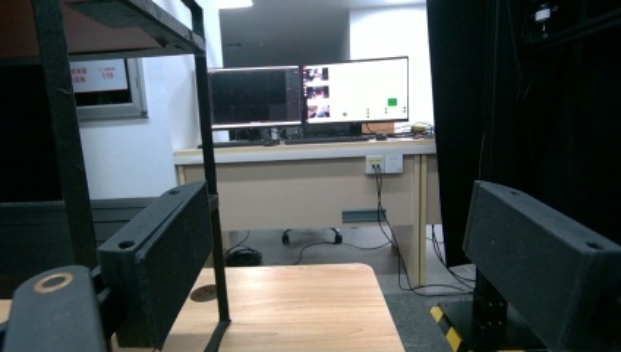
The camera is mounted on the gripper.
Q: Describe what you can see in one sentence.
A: Past the dark gripper jaws at the sides of the view, there is a light wooden surface, with two monitors on a desk in an office-like room beyond it.
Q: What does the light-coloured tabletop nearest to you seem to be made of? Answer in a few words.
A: Wood or wood-look laminate
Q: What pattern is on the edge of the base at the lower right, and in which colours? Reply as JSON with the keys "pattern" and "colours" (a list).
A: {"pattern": "diagonal stripes", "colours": ["yellow", "black"]}
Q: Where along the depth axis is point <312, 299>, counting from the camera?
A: approx. 371 millimetres
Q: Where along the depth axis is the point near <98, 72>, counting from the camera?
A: approx. 1281 millimetres
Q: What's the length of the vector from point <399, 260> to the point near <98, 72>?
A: approx. 1598 millimetres
